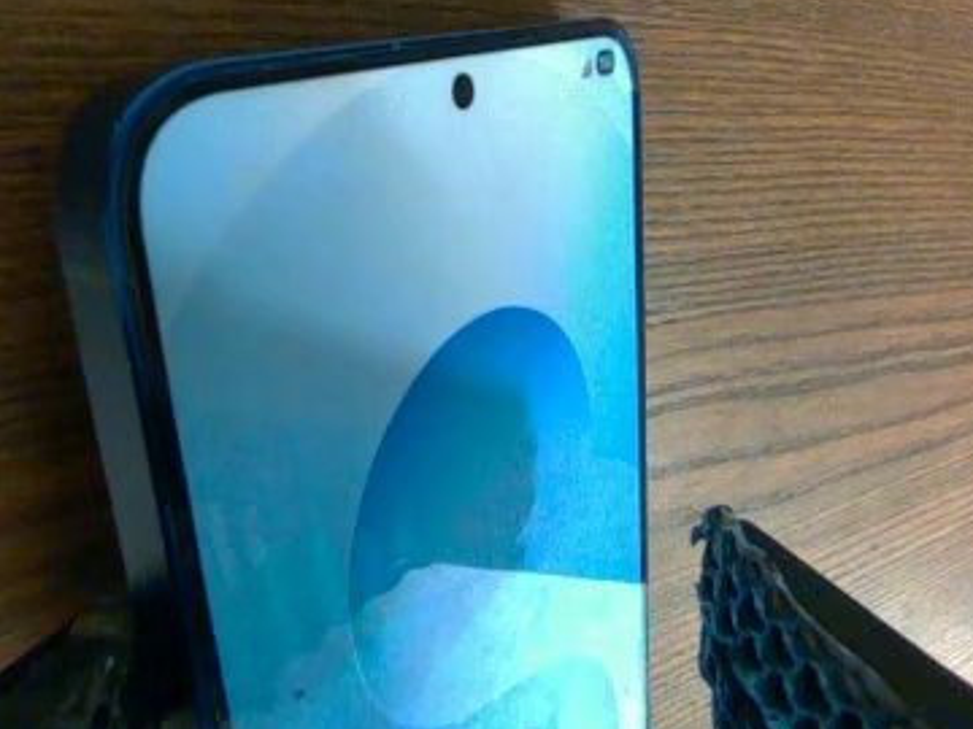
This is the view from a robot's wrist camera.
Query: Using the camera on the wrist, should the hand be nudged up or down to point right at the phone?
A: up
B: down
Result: A
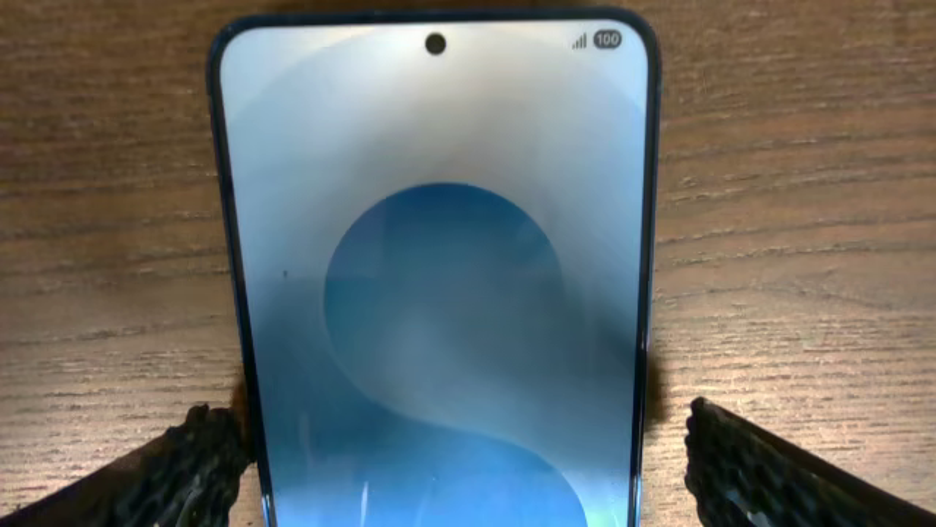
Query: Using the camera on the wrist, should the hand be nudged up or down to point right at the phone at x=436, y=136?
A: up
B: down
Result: A
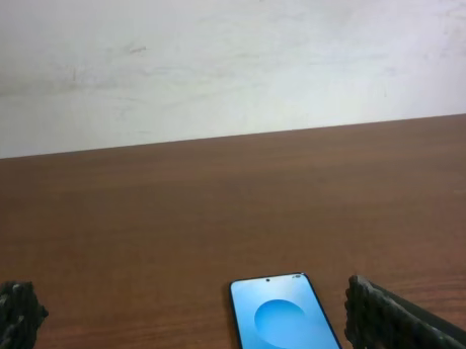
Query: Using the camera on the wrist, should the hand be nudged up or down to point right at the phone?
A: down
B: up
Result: A
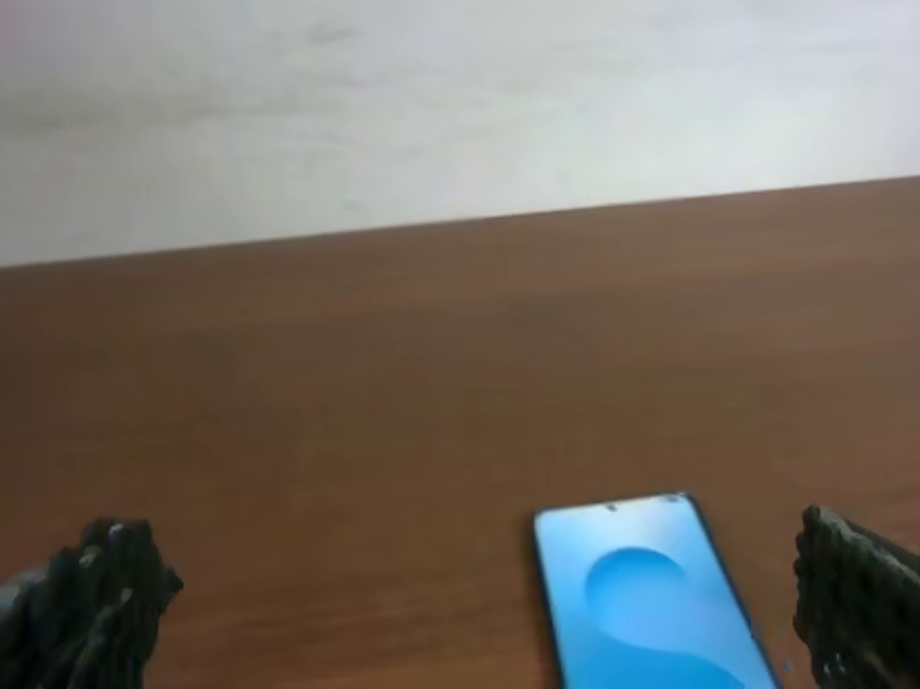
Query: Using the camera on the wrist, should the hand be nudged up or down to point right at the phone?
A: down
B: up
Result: A
